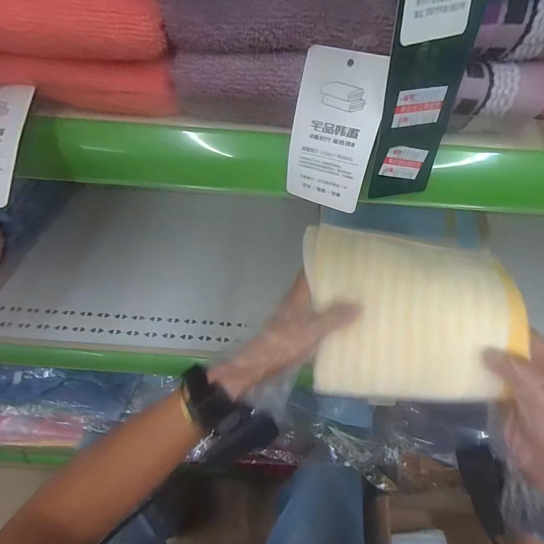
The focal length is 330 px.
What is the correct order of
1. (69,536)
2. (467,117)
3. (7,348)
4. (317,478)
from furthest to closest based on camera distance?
(317,478) > (7,348) > (69,536) > (467,117)

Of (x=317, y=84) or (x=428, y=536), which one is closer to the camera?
(x=317, y=84)

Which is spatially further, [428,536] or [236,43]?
[428,536]

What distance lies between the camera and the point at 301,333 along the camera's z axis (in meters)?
0.286

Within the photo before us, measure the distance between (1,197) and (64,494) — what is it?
9.39 inches

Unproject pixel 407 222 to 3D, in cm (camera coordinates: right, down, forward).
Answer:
(19.7, -7.1, 47.9)

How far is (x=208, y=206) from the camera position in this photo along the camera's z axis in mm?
717

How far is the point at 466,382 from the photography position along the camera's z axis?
28.9cm

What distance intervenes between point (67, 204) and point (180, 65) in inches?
21.73

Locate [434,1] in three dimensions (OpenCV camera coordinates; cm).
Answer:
(5.1, -8.4, 10.5)

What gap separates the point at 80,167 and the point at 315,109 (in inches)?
5.25

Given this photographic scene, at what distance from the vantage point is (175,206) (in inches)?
26.09

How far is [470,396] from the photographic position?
287 mm

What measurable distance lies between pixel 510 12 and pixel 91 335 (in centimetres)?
50.7

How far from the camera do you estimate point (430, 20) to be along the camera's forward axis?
10.8 centimetres

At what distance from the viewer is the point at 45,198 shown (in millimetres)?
562

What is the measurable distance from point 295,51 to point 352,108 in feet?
0.117

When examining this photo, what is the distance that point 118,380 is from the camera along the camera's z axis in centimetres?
63.7

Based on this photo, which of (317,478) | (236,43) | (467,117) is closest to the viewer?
(236,43)

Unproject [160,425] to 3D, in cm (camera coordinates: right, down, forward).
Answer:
(-9.9, 13.6, 28.5)

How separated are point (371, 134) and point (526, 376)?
0.776 ft

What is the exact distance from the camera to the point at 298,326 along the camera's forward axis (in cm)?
28.7

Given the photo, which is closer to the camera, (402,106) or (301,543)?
(402,106)
